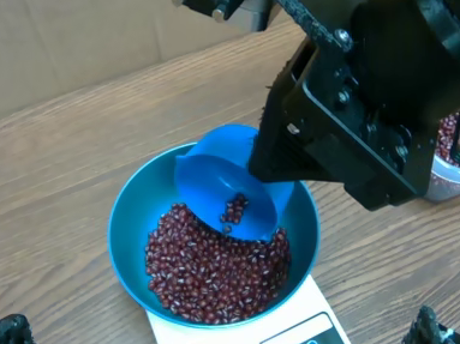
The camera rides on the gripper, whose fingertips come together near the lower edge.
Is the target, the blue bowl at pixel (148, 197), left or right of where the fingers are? The blue bowl at pixel (148, 197)? left.
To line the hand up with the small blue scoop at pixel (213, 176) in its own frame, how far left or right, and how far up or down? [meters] The gripper should go 0.01 metres to the left and 0.04 metres down.
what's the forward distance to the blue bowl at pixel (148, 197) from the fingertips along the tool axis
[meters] That'd be 0.25 metres.
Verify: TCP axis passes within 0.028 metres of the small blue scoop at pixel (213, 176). No
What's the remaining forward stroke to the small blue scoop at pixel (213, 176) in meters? That'd be 0.20 metres.
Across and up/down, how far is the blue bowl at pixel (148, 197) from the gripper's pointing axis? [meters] The in-plane displacement from the gripper axis to the blue bowl at pixel (148, 197) amounts to 0.07 metres to the left and 0.08 metres down.
